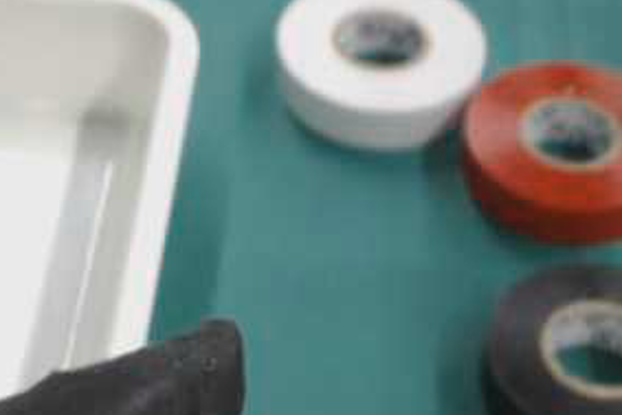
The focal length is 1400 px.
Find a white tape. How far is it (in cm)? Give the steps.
Position in the image: (381, 53)
Endpoints: (280, 62), (484, 62)
Size in pixels = 484 - 280 = 204 px
True size ~ 7.4 cm
Depth = focal length * true size / size in pixels = 1400 * 7.4 / 204 = 50.8 cm
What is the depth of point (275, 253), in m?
0.463
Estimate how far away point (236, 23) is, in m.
0.538
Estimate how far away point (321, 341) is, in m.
0.441
